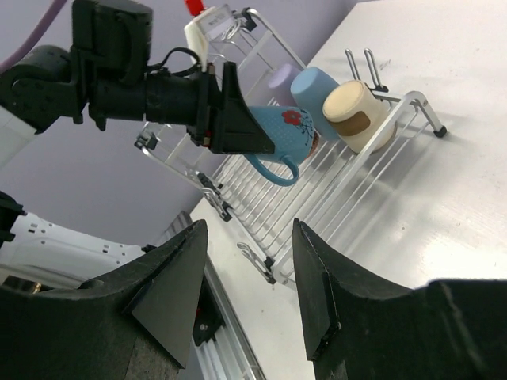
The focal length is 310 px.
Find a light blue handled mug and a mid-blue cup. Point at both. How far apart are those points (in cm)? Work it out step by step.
Light blue handled mug: at (287, 126), depth ≈ 40.7 cm
Mid-blue cup: at (312, 86), depth ≈ 45.1 cm
Difference in the image plane ≈ 7.8 cm
Depth difference = 45.1 - 40.7 = 4.4 cm
Straight-line distance = sqrt(difference in the image plane^2 + depth difference^2) = sqrt(7.8^2 + 4.4^2) = 9.0 cm
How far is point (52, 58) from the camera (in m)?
0.30
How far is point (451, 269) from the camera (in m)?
0.34
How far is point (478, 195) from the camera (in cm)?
36.1
